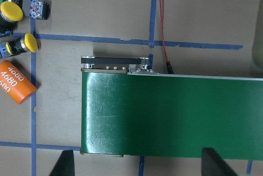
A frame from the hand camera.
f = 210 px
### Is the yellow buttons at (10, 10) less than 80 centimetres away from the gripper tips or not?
Yes.

